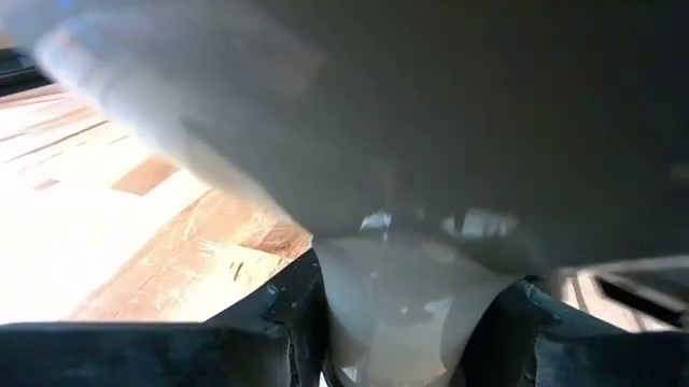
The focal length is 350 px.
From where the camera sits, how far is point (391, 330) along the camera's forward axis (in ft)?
0.23

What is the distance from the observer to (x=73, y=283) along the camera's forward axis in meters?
0.19

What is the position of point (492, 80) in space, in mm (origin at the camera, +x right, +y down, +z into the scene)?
(20, -16, 48)

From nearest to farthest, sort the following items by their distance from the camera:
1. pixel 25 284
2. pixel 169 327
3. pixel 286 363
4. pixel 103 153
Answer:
pixel 169 327 < pixel 286 363 < pixel 25 284 < pixel 103 153

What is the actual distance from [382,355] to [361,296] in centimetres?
1.5

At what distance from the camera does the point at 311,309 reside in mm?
73

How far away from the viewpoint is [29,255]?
0.20 meters

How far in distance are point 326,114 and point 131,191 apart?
0.842 feet

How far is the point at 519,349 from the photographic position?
0.06m

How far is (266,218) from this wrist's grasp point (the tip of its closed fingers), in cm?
16.1

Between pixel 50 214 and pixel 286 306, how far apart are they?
9.70 inches

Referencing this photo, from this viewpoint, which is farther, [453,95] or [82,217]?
[82,217]

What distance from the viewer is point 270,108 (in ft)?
0.18

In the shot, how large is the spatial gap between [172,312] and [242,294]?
3.6 centimetres

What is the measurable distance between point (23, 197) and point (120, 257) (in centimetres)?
10.0

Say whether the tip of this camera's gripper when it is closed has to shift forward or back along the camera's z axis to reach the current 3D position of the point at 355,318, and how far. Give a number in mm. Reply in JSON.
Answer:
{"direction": "back", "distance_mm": 38}

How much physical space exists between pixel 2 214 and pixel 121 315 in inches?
4.95

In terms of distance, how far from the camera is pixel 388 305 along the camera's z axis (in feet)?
0.22

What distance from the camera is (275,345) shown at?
52 millimetres

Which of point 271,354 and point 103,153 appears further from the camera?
point 103,153

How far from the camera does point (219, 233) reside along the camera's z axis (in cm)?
23.5

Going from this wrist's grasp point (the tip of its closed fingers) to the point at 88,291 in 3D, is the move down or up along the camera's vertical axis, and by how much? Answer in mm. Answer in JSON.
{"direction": "down", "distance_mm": 33}

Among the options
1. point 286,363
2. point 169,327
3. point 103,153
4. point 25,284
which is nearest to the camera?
point 169,327

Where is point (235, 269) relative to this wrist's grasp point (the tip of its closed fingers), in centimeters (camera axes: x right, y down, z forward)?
(-7.8, 2.6, 10.2)

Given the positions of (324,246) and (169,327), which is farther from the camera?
(324,246)

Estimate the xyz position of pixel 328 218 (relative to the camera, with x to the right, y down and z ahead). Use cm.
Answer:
(-0.3, 0.4, 6.5)

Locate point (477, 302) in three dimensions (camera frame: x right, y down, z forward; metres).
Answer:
(0.026, 0.021, 0.068)
